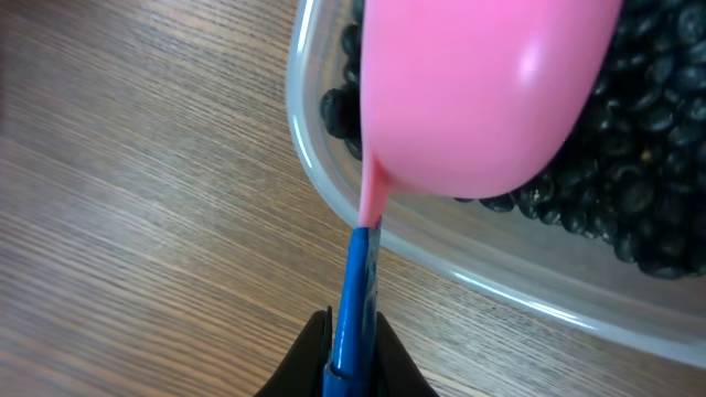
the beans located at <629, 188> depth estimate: 112 mm
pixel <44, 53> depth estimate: 166 mm
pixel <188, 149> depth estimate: 172 mm
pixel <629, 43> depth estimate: 103 mm
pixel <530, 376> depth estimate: 189 mm
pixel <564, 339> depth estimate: 179 mm
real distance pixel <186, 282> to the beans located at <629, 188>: 208 mm
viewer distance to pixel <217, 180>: 176 mm
